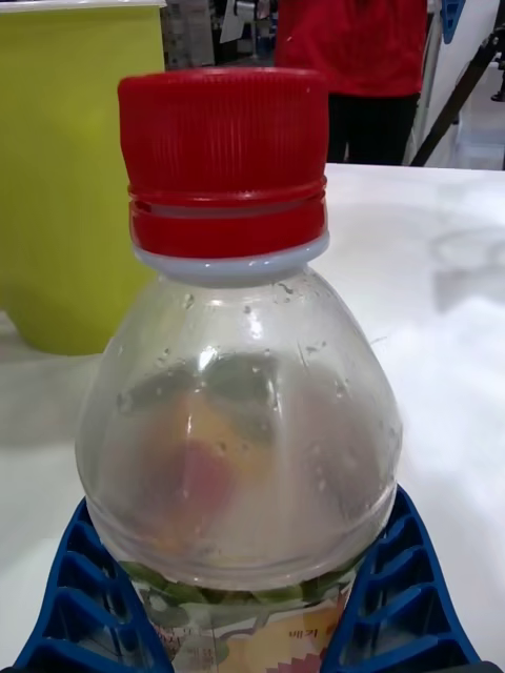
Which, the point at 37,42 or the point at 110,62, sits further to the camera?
the point at 110,62

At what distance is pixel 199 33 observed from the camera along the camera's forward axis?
145.49 inches

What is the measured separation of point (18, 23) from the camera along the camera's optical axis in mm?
204

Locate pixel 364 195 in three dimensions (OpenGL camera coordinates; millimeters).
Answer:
(162, 205, -589)

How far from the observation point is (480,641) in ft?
0.58

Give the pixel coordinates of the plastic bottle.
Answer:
(242, 421)

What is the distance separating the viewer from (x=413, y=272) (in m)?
0.41

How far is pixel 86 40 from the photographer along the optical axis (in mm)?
224

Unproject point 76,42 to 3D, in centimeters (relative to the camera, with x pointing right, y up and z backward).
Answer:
(-9.4, 16.0, -22.1)

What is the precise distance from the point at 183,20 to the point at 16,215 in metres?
4.39

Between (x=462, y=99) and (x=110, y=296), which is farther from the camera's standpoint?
(x=462, y=99)

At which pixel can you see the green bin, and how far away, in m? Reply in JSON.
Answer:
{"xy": [63, 190], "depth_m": 0.262}

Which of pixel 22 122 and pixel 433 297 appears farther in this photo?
pixel 433 297

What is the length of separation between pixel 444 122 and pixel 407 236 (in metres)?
0.80

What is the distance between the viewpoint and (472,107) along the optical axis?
1738 mm

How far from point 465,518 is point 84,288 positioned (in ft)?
0.95

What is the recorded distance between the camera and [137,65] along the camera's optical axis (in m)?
0.26

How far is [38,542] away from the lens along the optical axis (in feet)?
0.74

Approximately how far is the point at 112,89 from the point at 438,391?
28.9cm
